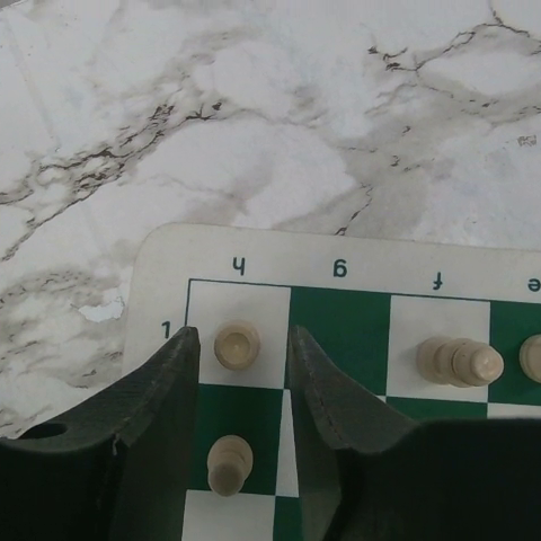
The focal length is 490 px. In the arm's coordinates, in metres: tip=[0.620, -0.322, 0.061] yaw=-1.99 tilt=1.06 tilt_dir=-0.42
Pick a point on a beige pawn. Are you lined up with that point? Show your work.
Beige pawn: at (231, 453)
Going straight down, the gripper lands at: (245, 342)
Error right in the picture ≈ -0.004 m
Error up in the picture ≈ -0.037 m
Picture right, in the arm's axes = (cos(yaw), sin(yaw)) = (cos(-1.99), sin(-1.99)) = (-0.407, -0.913)
Picture up, in the arm's axes = (-sin(yaw), cos(yaw)) = (0.913, -0.407)
Move = error right × picture right + error up × picture up = -0.004 × (-0.407, -0.913) + (-0.037) × (0.913, -0.407) = (-0.032, 0.019) m
Target = tip + move = (0.620, -0.322) + (-0.032, 0.019) = (0.588, -0.303) m
Distance to move = √((-0.032)² + 0.019²) = 0.037 m
Lined up (within 0.02 m)? 0.037 ≥ 0.02, so no
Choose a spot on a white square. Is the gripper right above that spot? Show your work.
White square: at (224, 303)
Going straight down, the gripper lands at: (245, 342)
Error right in the picture ≈ -0.008 m
Error up in the picture ≈ 0.014 m
Picture right, in the arm's axes = (cos(yaw), sin(yaw)) = (cos(-1.99), sin(-1.99)) = (-0.407, -0.913)
Picture up, in the arm's axes = (-sin(yaw), cos(yaw)) = (0.913, -0.407)
Move = error right × picture right + error up × picture up = -0.008 × (-0.407, -0.913) + 0.014 × (0.913, -0.407) = (0.016, 0.002) m
Target = tip + move = (0.620, -0.322) + (0.016, 0.002) = (0.636, -0.320) m
Distance to move = √(0.016² + 0.002²) = 0.016 m
Lined up (within 0.02 m)? 0.016 < 0.02, so yes
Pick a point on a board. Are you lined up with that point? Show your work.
Board: at (377, 293)
Going straight down, the gripper lands at: (245, 342)
Error right in the picture ≈ 0.048 m
Error up in the picture ≈ 0.018 m
Picture right, in the arm's axes = (cos(yaw), sin(yaw)) = (cos(-1.99), sin(-1.99)) = (-0.407, -0.913)
Picture up, in the arm's axes = (-sin(yaw), cos(yaw)) = (0.913, -0.407)
Move = error right × picture right + error up × picture up = 0.048 × (-0.407, -0.913) + 0.018 × (0.913, -0.407) = (-0.003, -0.051) m
Target = tip + move = (0.620, -0.322) + (-0.003, -0.051) = (0.617, -0.373) m
Distance to move = √((-0.003)² + (-0.051)²) = 0.051 m
Lined up (within 0.02 m)? 0.051 ≥ 0.02, so no
